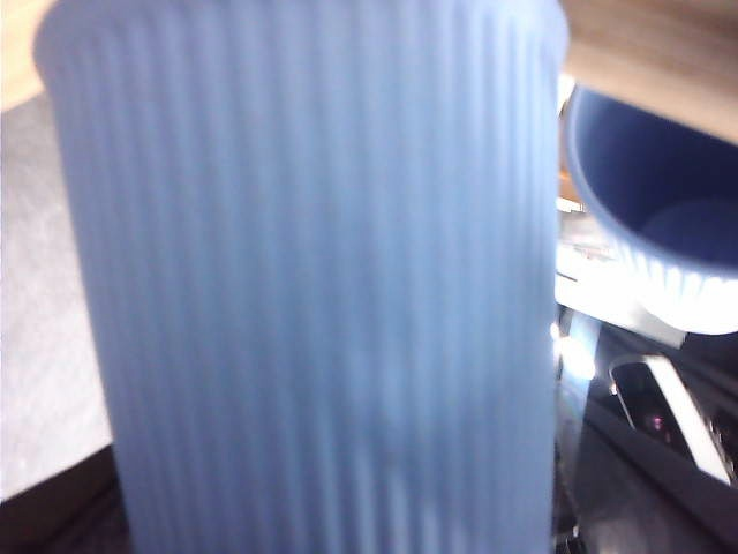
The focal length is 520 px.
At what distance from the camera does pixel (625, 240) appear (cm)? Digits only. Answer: 12.5
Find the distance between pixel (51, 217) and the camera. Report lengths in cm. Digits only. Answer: 19.9
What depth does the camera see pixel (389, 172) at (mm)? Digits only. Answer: 59
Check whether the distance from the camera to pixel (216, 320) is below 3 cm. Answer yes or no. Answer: No.
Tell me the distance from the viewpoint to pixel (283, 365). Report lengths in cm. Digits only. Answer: 6.2
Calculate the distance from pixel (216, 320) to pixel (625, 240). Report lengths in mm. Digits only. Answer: 101
